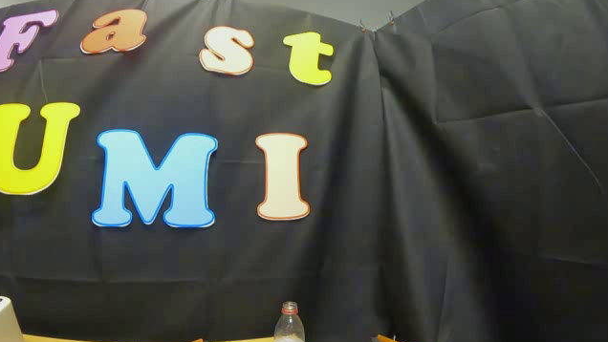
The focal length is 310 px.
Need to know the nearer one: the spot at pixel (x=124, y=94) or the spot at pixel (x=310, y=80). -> the spot at pixel (x=124, y=94)
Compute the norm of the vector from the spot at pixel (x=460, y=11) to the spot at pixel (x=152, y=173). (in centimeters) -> 119.1 centimetres
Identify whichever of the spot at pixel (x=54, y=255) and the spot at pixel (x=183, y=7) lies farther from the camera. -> the spot at pixel (x=183, y=7)
